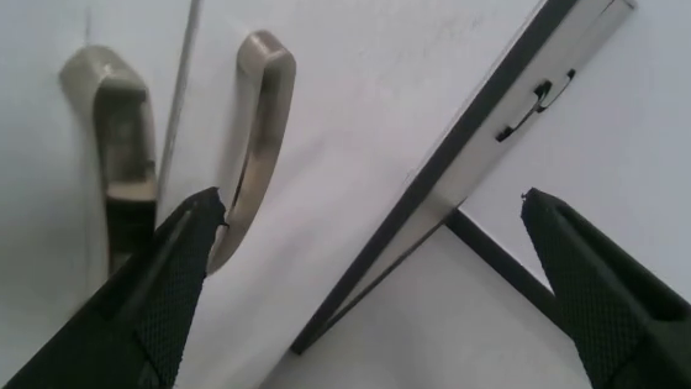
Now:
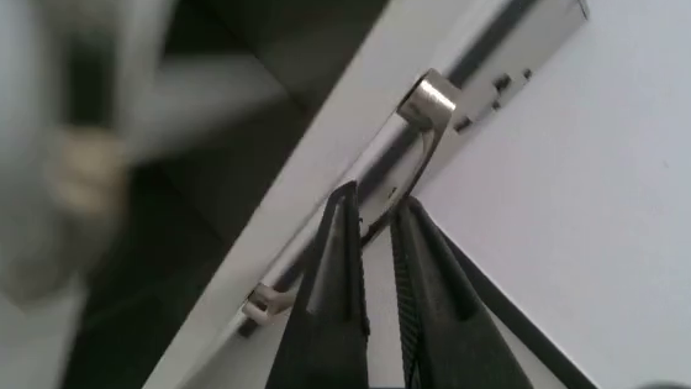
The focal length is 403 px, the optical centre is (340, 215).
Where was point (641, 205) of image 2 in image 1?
out of view
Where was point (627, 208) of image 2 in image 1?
out of view
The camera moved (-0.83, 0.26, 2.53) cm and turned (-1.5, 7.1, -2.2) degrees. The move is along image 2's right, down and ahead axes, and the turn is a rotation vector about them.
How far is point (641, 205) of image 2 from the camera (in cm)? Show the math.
Same point in image 1: out of view, so can't triangulate
Depth by eye ~ 93.3 cm
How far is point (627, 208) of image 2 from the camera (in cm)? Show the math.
Same point in image 1: out of view, so can't triangulate
Depth by eye ~ 95.1 cm
